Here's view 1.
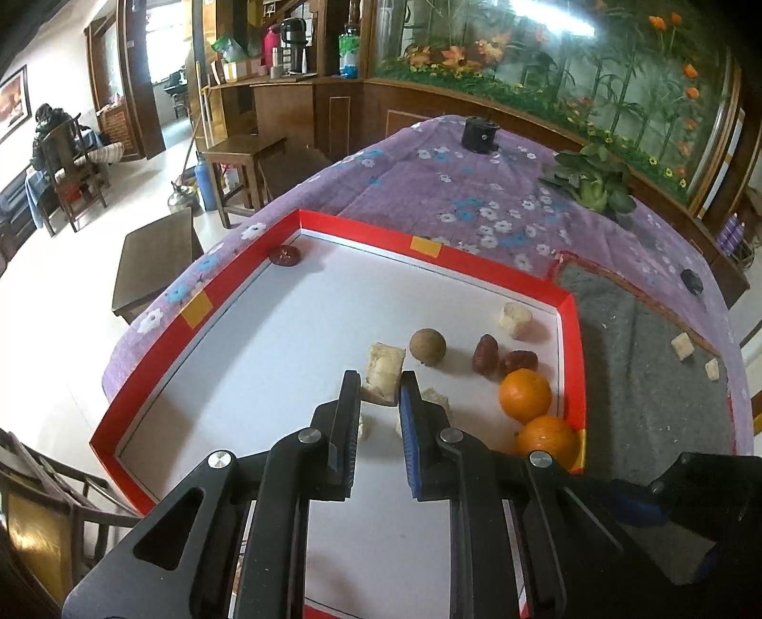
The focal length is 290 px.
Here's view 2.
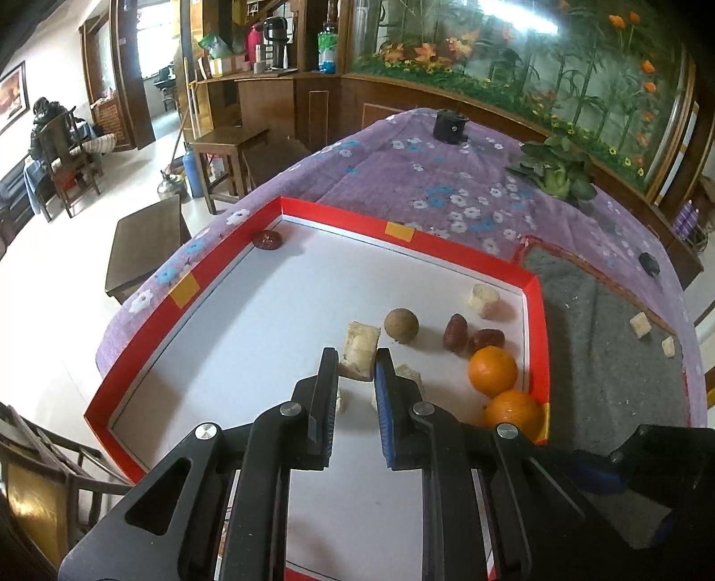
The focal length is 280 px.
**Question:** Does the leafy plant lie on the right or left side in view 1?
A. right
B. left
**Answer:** A

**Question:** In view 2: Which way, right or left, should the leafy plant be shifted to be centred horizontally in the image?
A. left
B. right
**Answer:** A

